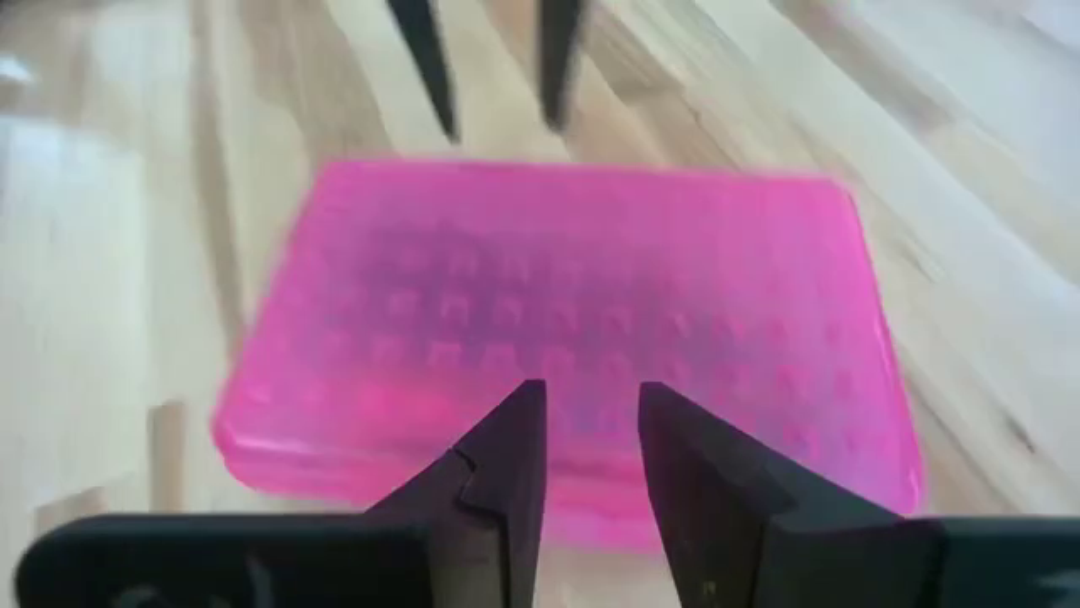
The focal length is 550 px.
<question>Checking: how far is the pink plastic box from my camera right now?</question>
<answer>16.2 cm</answer>
